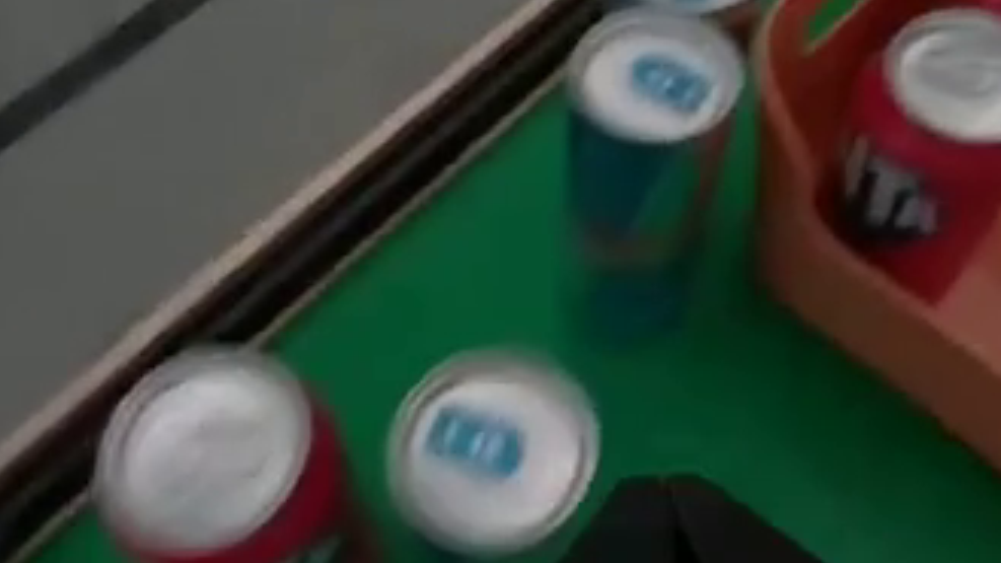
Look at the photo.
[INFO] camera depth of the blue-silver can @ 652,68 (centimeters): 30
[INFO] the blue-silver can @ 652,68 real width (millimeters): 48
